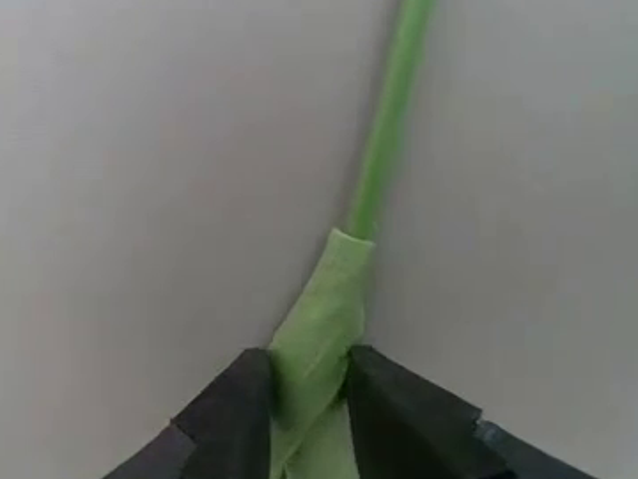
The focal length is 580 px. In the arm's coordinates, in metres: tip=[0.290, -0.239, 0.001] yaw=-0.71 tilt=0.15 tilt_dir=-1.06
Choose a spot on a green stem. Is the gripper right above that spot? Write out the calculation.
Green stem: pixel (392, 112)
Spot straight below the gripper: (302, 377)
Gap right in the image: about 0.016 m
Gap up in the image: about 0.048 m
Image right, in the arm's axes = (cos(yaw), sin(yaw)) = (cos(-0.71), sin(-0.71)) = (0.758, -0.652)
Image up, in the arm's axes = (-sin(yaw), cos(yaw)) = (0.652, 0.758)
Move = gap right * image right + gap up * image up = 0.016 * (0.758, -0.652) + 0.048 * (0.652, 0.758) = (0.043, 0.026) m
Target = tip + move = (0.290, -0.239) + (0.043, 0.026) = (0.333, -0.213) m
Length of the move = sqrt(0.043^2 + 0.026^2) = 0.050 m
Lined up (within 0.02 m)? 0.050 >= 0.02, so no
